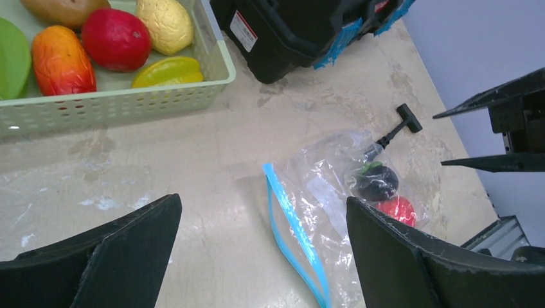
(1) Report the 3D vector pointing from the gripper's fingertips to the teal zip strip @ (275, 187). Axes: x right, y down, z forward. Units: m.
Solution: (0.006, 0.018, 0.217)
